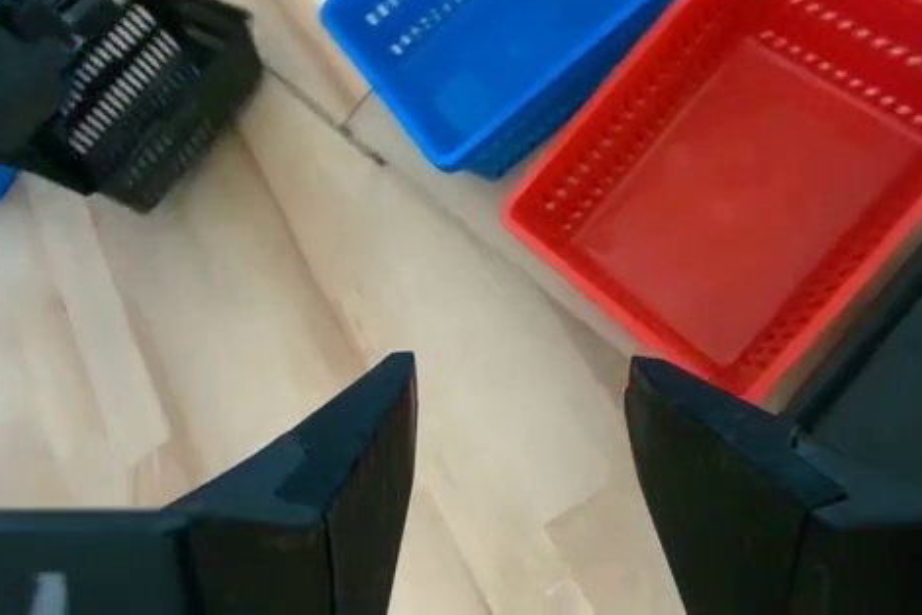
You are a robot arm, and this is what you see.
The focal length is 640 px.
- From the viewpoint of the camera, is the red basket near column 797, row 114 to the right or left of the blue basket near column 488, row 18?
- Right
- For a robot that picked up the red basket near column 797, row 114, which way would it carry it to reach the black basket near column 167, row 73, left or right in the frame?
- Left
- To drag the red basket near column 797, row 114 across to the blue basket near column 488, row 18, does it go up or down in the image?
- Up
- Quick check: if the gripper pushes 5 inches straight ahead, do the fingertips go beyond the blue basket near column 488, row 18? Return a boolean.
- False
